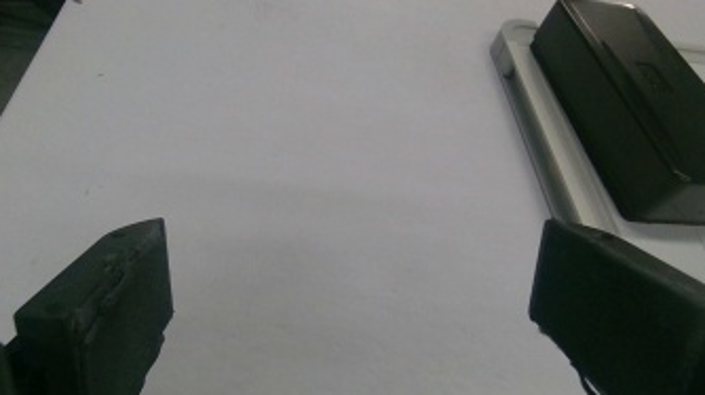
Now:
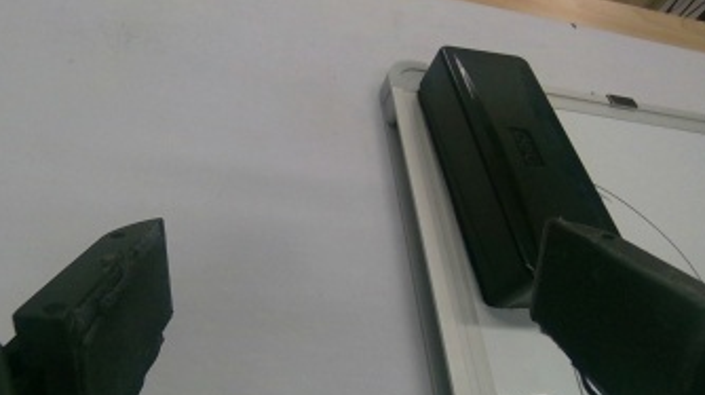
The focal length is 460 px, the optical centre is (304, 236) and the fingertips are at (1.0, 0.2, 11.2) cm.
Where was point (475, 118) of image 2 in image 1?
[600, 52]
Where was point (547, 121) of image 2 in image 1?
[670, 57]
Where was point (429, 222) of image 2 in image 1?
[561, 152]
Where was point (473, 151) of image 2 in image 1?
[603, 83]
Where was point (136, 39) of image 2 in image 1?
[273, 8]
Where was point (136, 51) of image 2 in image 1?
[275, 18]
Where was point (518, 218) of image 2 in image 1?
[656, 136]
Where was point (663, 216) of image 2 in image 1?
out of view
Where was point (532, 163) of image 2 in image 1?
[662, 92]
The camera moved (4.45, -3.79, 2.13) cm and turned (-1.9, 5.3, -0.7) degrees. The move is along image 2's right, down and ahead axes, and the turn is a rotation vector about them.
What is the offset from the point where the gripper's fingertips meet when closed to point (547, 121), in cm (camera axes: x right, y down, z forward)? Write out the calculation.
Same point in image 1: (670, 57)
Lens distortion: small
With the camera's turn undone = (670, 57) rotated by (1.9, -5.3, 0.7) degrees = (611, 56)
Parallax in y = 56 - 121 = -65 px
Pixels from centre = 56 - 236 = -180 px
Depth = (focal length * move down - pixels from centre * move ahead) / parallax = (460 * (-3.79) - (-180) * 2.13) / (-65) = (-1743.4 - (-383.4)) / (-65) = -1360 / (-65) = 20.9 cm
Right of the camera: about 11.2 cm
Down from the camera: about -5.3 cm
Offset = (right, down, depth) - fingertips = (11.2, -5.3, 20.9) - (1.0, 0.2, 11.2) = (10.2, -5.5, 9.7) cm
Between the fingers? no
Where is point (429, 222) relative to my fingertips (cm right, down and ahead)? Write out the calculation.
Same point in image 1: (561, 152)
Lens distortion: small
With the camera's turn undone = (561, 152) rotated by (1.9, -5.3, 0.7) degrees = (510, 143)
Parallax in x = 510 - 429 = 81 px
Pixels from centre = 510 - 304 = 206 px
Depth = (focal length * move right - pixels from centre * move ahead) / parallax = (460 * 4.45 - 206 * 2.13) / 81 = (2047 - 438.78) / 81 = 1608.22 / 81 = 19.9 cm
Right of the camera = (x - centre x) * depth / focal length = (429 - 304) * 19.9 / 460 = 5.4 cm
Down from the camera = (y - centre y) * depth / focal length = (222 - 236) * 19.9 / 460 = -0.6 cm
Offset = (right, down, depth) - fingertips = (5.4, -0.6, 19.9) - (1.0, 0.2, 11.2) = (4.4, -0.8, 8.7) cm
Between the fingers? no
